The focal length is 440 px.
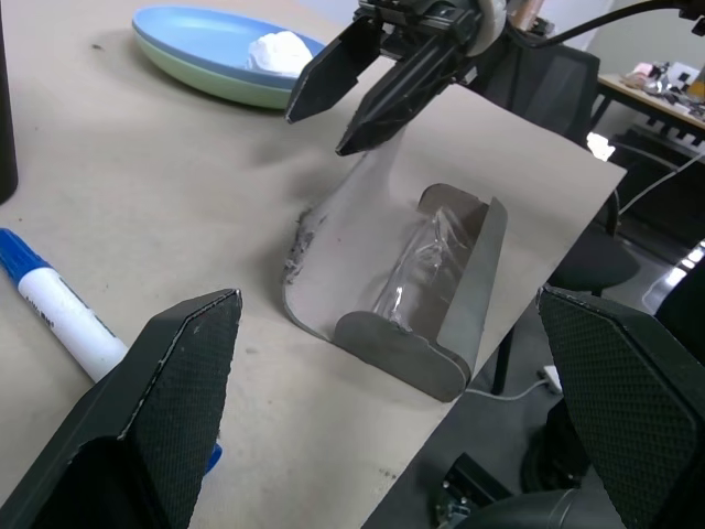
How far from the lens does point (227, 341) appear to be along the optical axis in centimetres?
9.5

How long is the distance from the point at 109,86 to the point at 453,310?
0.865 feet

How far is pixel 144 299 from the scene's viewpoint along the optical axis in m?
0.157

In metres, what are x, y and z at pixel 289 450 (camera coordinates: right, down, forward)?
(-0.019, 0.054, 0.128)

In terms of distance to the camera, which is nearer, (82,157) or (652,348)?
(652,348)

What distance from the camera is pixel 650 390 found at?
6.3cm

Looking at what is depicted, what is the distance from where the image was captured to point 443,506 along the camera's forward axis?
0.859m

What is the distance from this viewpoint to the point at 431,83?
0.203 m

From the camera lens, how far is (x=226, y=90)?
31.3 cm

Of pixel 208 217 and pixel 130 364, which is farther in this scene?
pixel 208 217

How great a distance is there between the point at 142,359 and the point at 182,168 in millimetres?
192

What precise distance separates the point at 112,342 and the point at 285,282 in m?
0.069

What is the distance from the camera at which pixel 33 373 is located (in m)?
0.123

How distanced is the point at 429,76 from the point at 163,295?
0.151 m

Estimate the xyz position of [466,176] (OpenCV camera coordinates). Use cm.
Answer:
(9.3, -7.3, 34.9)

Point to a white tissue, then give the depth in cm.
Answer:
(275,50), 34.2 cm

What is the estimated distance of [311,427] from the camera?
13.6 centimetres

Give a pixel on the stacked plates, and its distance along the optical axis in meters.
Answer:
(210, 62), 0.300 meters

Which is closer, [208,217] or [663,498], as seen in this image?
[663,498]
